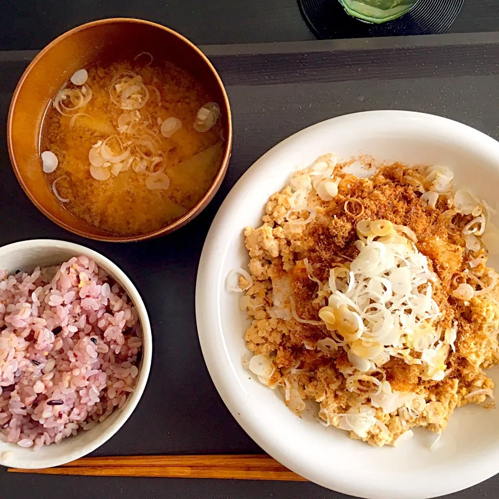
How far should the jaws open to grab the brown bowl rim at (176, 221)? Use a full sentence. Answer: The width of the brown bowl rim at (176, 221) is 0.115 metres.
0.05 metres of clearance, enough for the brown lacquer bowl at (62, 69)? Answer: no
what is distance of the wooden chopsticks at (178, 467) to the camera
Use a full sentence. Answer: In this image, the depth of the wooden chopsticks at (178, 467) is roughly 0.404 metres.
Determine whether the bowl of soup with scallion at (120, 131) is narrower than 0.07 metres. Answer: no
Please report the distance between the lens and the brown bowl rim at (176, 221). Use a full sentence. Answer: The brown bowl rim at (176, 221) has a depth from the camera of 0.361 metres.
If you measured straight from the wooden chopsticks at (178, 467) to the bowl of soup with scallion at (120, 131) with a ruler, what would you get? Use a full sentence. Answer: The estimated distance from the bowl of soup with scallion at (120, 131) to the wooden chopsticks at (178, 467) is 0.190 metres.
